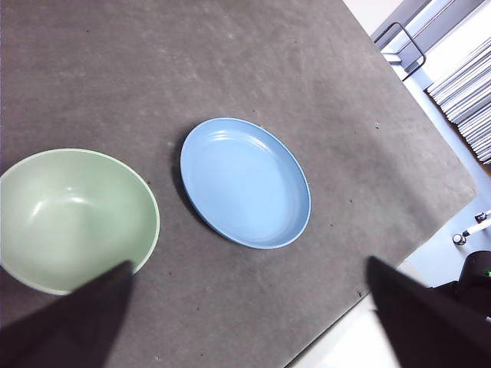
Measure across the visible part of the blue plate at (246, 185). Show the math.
Real size: about 19.7 cm
Edges: (192, 130), (297, 236)
Size in pixels = sqrt((297 - 192)^2 + (236 - 130)^2) = 149 px
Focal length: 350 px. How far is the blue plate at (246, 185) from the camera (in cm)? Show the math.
Distance = focal length * real size / size in pixels = 350 * 19.7 / 149 = 46.3 cm
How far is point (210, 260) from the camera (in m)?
0.403
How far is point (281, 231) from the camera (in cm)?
46.8
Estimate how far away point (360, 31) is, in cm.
101.9
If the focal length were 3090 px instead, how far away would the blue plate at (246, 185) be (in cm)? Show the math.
Distance = focal length * real size / size in pixels = 3090 * 19.7 / 149 = 408.5 cm
